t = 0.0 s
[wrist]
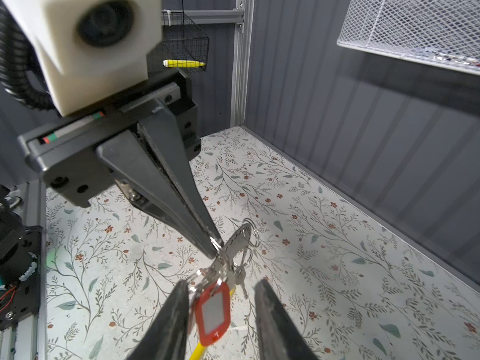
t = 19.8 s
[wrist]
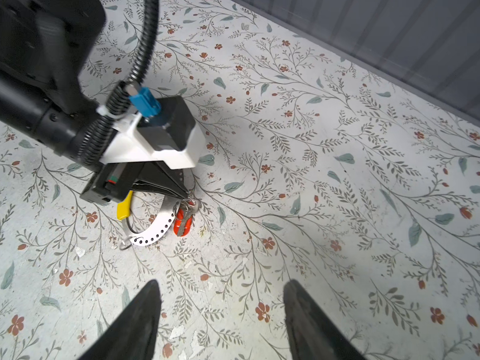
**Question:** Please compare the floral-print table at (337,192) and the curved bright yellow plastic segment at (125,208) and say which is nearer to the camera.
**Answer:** The curved bright yellow plastic segment is the nearer one.

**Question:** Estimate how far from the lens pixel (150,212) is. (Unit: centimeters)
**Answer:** It's about 28.5 centimeters away.

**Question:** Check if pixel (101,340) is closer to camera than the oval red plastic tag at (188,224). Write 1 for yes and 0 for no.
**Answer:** 1

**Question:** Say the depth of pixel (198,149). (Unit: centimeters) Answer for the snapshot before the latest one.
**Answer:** 18.0 centimeters from the camera.

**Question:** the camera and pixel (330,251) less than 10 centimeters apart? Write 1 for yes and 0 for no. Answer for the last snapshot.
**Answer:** 0

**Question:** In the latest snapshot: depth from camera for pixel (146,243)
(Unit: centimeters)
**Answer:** Somewhere near 26.6 centimeters.

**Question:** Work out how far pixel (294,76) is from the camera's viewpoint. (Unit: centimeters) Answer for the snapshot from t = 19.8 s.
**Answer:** The depth is 40.9 centimeters.

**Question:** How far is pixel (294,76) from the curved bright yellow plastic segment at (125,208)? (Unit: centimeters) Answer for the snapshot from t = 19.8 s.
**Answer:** I'd say 37.8 centimeters.

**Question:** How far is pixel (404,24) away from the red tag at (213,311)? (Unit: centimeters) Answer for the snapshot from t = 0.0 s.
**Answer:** Estimated: 46.3 centimeters.

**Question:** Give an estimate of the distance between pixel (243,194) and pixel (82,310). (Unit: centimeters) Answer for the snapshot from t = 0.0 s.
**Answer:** Roughly 42.4 centimeters.

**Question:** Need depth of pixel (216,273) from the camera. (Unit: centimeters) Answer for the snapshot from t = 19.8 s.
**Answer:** Its depth is about 26.3 centimeters.

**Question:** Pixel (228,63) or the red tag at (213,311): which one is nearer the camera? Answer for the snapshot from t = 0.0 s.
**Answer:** The red tag at (213,311) is nearer.

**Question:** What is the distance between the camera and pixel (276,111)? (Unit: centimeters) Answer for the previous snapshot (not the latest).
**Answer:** Its depth is about 76.6 centimeters.

